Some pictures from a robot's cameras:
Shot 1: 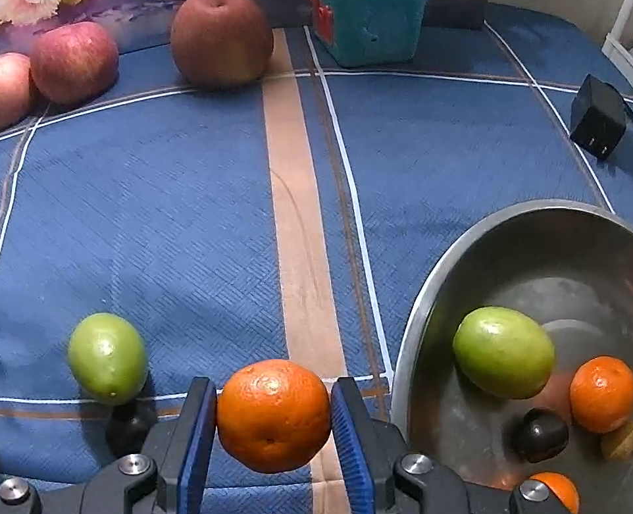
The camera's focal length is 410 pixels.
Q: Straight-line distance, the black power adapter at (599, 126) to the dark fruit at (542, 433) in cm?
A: 23.5 cm
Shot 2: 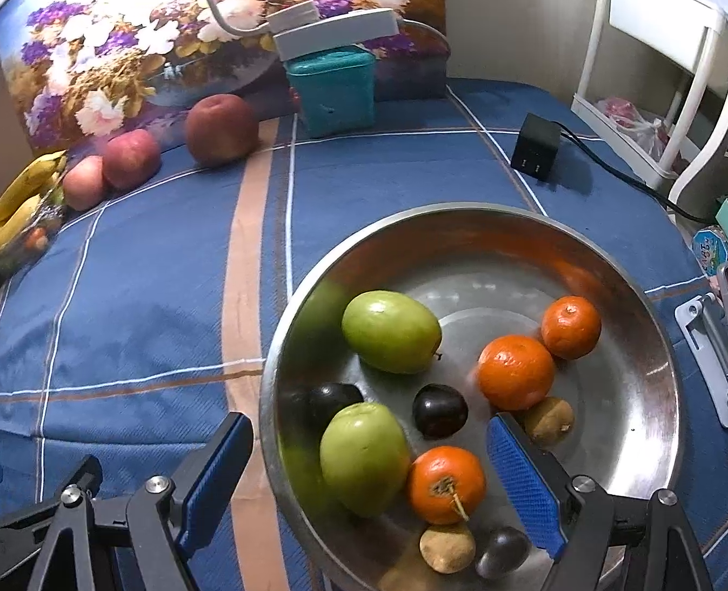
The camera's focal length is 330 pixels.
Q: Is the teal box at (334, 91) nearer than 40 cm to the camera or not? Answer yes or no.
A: yes
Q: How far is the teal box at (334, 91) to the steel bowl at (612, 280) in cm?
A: 27.9 cm
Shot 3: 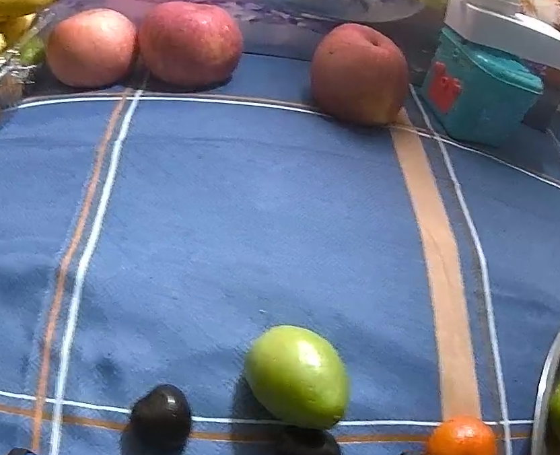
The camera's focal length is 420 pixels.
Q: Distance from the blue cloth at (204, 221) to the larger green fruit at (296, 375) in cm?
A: 11.0 cm
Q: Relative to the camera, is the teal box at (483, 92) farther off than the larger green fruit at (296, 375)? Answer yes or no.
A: yes
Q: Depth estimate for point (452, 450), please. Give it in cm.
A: 15.3 cm
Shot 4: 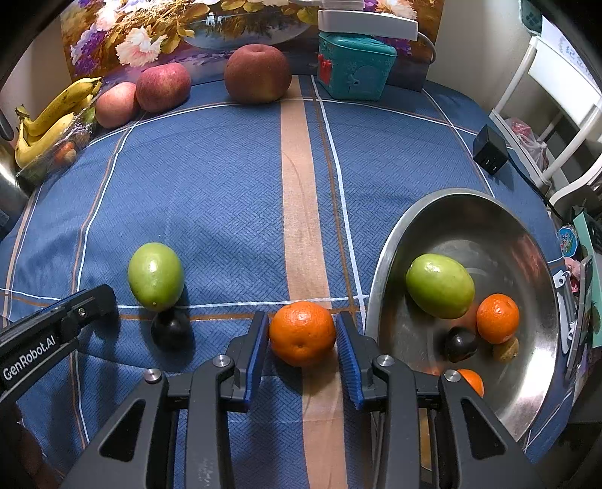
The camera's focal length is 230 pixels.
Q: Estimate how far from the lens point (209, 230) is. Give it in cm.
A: 15.3 cm
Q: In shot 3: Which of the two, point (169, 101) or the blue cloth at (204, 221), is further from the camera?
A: point (169, 101)
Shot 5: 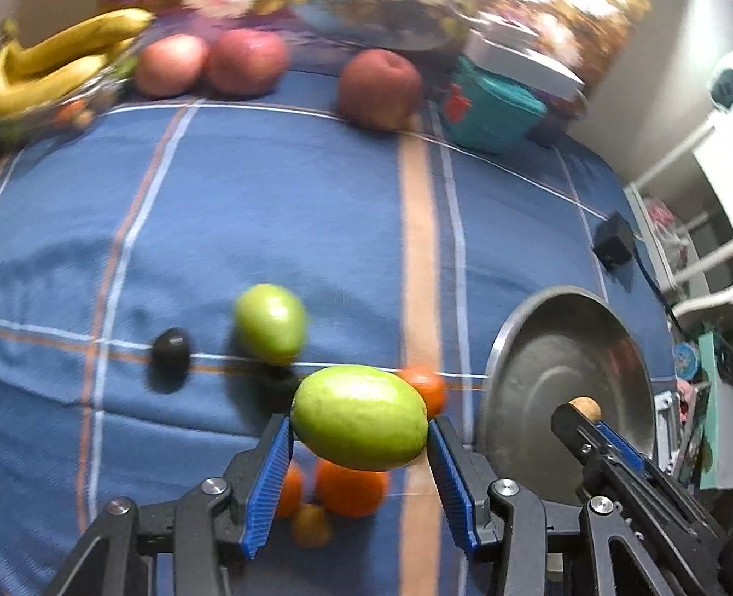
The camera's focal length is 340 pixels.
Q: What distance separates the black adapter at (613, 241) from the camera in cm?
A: 29.6 cm
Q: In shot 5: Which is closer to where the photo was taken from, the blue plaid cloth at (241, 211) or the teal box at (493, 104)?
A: the blue plaid cloth
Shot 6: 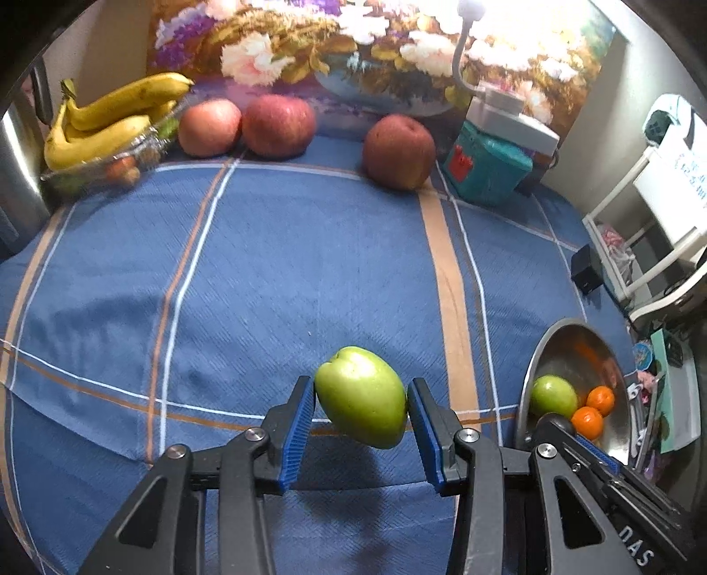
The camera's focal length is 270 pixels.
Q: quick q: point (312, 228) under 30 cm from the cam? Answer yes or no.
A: yes
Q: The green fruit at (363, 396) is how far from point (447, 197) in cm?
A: 25.5 cm
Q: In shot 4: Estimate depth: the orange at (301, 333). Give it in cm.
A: 11.0 cm
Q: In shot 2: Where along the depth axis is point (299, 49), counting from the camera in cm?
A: 24.4 cm
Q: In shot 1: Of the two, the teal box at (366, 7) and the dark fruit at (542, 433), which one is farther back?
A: the teal box
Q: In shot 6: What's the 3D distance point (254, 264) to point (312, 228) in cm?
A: 5.6 cm
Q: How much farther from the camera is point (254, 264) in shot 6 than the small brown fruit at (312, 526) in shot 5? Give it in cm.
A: 4.6 cm
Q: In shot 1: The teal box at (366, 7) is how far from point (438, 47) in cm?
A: 10.2 cm
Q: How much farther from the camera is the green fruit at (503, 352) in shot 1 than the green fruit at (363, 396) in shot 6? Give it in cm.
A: 4.9 cm
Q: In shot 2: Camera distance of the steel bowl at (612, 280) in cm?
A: 16.8 cm
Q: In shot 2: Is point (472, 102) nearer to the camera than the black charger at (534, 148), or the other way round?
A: the black charger at (534, 148)
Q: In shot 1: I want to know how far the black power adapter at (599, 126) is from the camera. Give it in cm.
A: 24.7 cm
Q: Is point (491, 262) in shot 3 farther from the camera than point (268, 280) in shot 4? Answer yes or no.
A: yes
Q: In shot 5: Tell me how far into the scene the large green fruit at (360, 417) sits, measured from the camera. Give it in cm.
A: 10.1 cm
